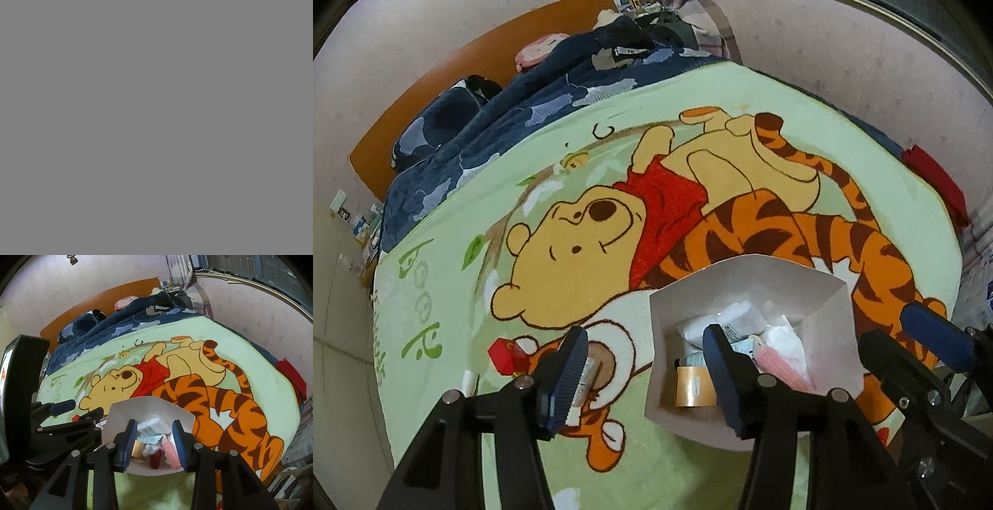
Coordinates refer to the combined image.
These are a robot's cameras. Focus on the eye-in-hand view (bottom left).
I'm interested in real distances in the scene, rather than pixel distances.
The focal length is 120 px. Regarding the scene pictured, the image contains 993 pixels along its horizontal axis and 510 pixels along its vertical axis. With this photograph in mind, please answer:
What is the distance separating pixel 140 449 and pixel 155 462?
56 mm

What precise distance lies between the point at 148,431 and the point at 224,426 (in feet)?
0.846

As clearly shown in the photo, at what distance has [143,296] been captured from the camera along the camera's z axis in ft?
4.366

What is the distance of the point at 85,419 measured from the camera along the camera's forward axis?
4.92 inches

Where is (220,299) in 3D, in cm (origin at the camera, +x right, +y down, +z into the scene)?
(76.5, -104.9, 92.3)

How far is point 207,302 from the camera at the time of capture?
1.091 meters

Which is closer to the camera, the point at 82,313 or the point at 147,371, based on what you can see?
the point at 147,371

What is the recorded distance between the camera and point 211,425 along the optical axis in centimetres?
35.9

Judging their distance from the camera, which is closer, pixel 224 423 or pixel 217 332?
pixel 224 423

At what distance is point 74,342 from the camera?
43.65 inches

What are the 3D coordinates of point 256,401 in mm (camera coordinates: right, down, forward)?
(426, 44, 360)

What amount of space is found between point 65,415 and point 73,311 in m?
1.482

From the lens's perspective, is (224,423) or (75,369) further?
(75,369)

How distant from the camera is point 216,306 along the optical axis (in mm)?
1044

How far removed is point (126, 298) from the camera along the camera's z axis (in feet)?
4.011

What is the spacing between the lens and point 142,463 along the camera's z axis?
28.7 centimetres

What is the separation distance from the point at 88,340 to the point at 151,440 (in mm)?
1167
